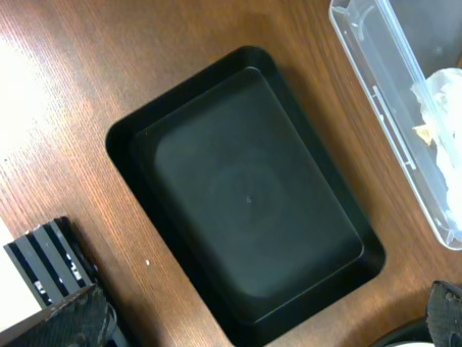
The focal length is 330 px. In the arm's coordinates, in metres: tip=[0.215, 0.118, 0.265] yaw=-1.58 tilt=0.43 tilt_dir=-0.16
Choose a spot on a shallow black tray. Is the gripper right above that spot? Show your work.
Shallow black tray: at (220, 158)
Spot straight below the gripper: (252, 206)
Gap right in the picture: about -0.034 m
Gap up in the picture: about 0.053 m
Picture right, in the arm's axes = (cos(yaw), sin(yaw)) = (cos(-1.58), sin(-1.58)) = (-0.009, -1.000)
Picture up, in the arm's axes = (-sin(yaw), cos(yaw)) = (1.000, -0.009)
Move = gap right * picture right + gap up * picture up = -0.034 * (-0.009, -1.000) + 0.053 * (1.000, -0.009) = (0.053, 0.034) m
Target = tip + move = (0.215, 0.118) + (0.053, 0.034) = (0.268, 0.152) m
Distance to move = sqrt(0.053^2 + 0.034^2) = 0.063 m
Lined up (within 0.02 m)? 0.063 >= 0.02, so no
